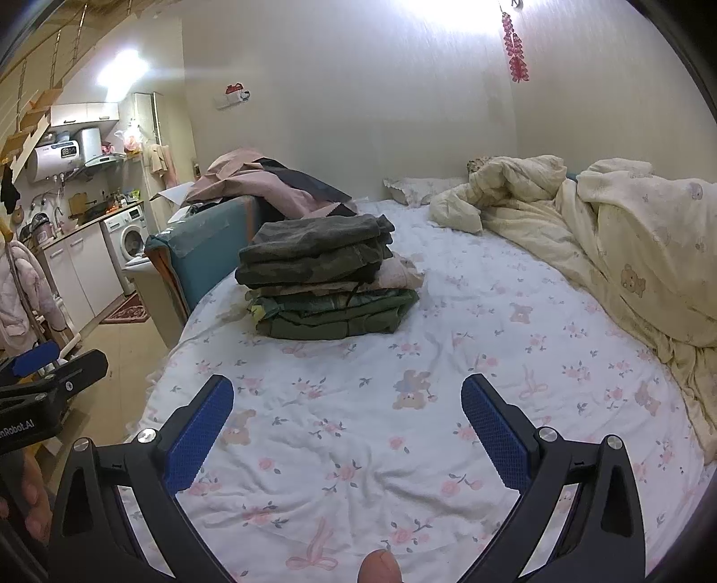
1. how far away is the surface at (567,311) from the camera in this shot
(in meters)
0.411 meters or so.
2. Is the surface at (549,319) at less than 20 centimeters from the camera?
nope
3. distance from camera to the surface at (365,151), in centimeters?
Close to 142.7 centimeters.
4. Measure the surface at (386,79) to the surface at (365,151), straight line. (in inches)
Straight line: 18.9 inches.
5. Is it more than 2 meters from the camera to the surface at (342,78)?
nope
